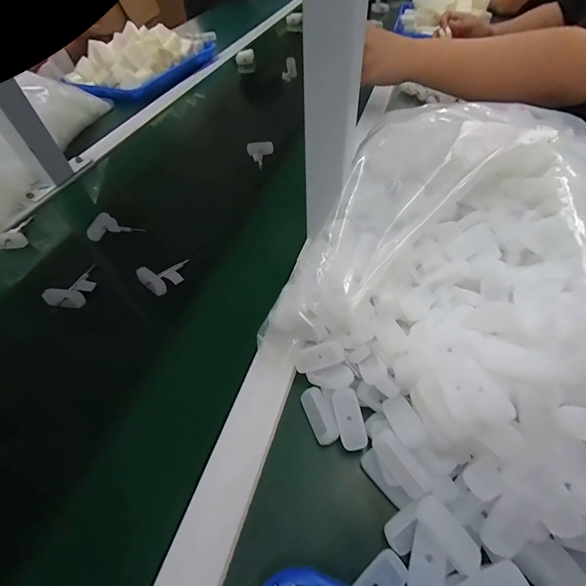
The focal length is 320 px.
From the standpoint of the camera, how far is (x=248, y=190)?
93.0cm

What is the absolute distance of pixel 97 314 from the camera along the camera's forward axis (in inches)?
18.68

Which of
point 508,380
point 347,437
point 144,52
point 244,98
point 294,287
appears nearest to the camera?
point 508,380

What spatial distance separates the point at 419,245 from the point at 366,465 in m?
0.207

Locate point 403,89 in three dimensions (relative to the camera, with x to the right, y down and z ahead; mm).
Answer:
(219, -403, 636)

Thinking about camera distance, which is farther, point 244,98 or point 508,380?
point 244,98

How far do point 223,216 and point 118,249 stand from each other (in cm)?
35.5

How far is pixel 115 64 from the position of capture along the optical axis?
0.662 metres

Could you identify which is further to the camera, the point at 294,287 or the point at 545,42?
the point at 545,42

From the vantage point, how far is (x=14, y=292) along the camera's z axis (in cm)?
46.6

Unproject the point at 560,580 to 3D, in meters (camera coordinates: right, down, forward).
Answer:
(0.155, 0.166, 0.185)

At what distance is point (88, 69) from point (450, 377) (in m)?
0.899

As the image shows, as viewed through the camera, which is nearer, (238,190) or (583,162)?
(583,162)

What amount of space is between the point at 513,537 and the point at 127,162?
0.904 meters

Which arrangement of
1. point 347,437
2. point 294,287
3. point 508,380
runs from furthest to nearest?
point 294,287 > point 347,437 > point 508,380

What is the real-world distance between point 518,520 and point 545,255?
0.209 metres

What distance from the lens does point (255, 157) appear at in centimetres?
52.1

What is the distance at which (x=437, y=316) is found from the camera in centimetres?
26.2

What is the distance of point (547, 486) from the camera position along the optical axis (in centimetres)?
19.5

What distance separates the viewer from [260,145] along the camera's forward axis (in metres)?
0.520

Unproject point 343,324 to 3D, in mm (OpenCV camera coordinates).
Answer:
(42, 27, 267)

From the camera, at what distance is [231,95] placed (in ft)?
2.756

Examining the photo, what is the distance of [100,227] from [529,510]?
50.1cm
